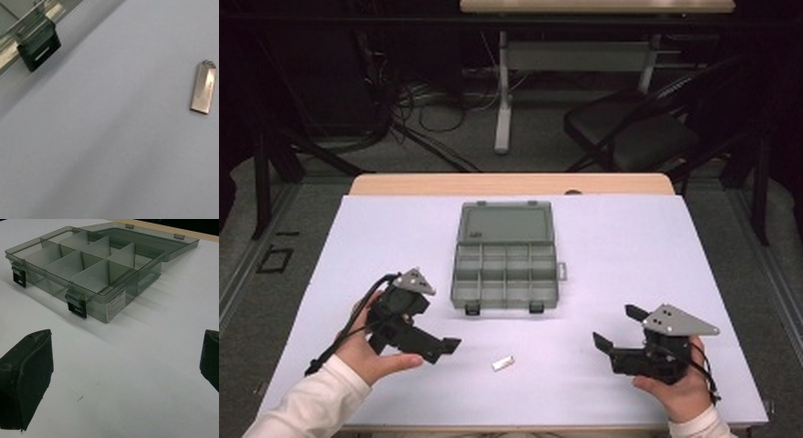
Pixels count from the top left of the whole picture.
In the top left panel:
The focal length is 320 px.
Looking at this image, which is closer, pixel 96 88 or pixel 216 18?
pixel 96 88

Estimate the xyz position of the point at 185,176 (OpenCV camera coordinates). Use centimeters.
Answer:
(4.8, 4.3, 20.4)

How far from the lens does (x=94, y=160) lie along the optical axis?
199 mm

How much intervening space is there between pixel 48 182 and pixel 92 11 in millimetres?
122

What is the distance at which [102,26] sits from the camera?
0.747ft

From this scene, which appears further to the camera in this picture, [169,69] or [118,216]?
[169,69]

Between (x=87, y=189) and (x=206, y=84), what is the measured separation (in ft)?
0.355

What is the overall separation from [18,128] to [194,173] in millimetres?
114

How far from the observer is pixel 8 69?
0.209 metres

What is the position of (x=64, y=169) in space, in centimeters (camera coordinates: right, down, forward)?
(-2.7, 3.6, 19.5)

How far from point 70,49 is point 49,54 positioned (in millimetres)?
15

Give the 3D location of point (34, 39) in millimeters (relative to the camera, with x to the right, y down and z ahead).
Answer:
(-43, -41, 189)

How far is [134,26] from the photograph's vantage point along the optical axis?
0.231m

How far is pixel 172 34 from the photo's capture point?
9.20 inches

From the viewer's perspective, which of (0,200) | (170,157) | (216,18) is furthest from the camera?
(216,18)

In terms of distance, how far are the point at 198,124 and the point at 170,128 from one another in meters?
0.020

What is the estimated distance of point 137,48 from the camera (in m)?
0.226

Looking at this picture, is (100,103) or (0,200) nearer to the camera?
(0,200)

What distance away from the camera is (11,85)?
20.6 centimetres

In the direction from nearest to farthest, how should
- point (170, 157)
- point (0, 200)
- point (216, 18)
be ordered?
point (0, 200) < point (170, 157) < point (216, 18)

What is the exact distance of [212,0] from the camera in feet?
0.814

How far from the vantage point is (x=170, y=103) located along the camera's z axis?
21.7cm

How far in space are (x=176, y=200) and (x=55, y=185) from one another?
0.075 m
